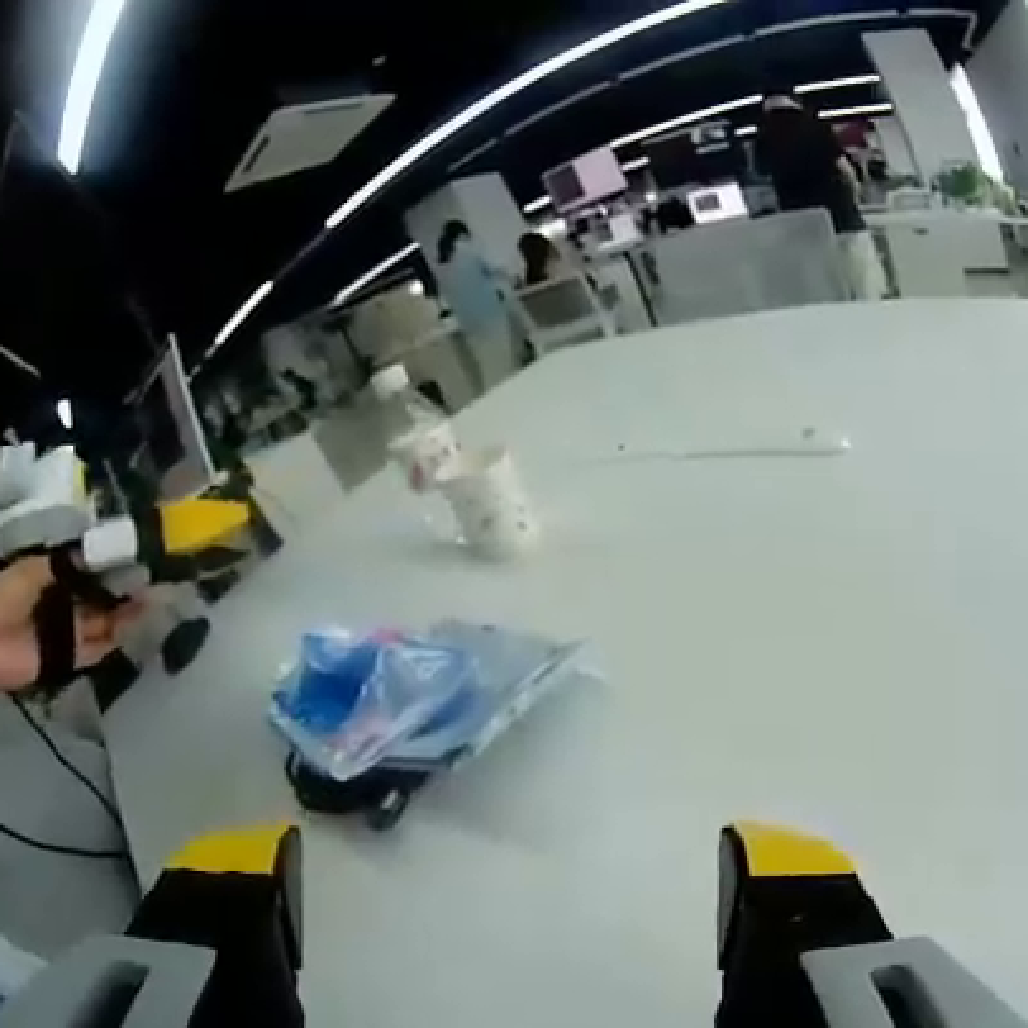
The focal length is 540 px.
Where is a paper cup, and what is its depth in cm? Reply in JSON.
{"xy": [482, 492], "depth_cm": 42.0}
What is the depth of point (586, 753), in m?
0.254
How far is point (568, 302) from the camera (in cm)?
265.1
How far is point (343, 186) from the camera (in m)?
3.547
